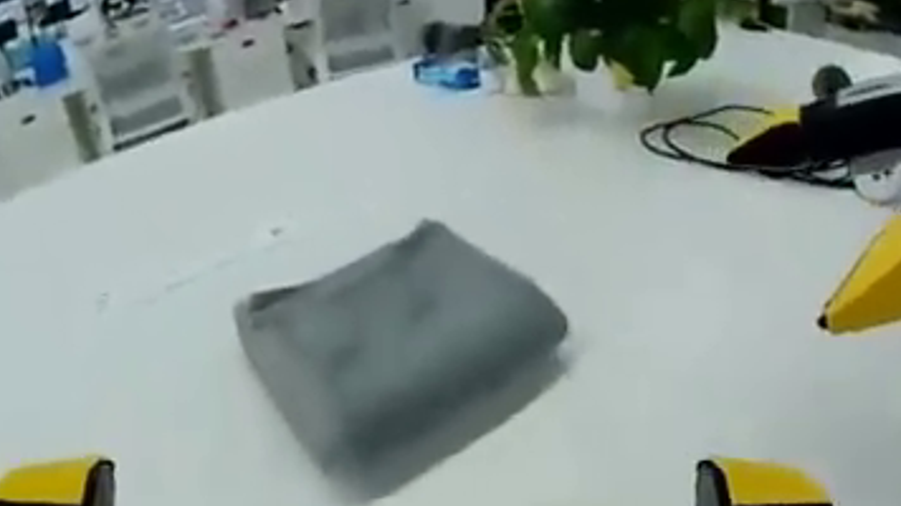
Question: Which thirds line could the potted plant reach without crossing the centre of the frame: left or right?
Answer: right

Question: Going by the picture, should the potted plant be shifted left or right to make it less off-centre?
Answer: left

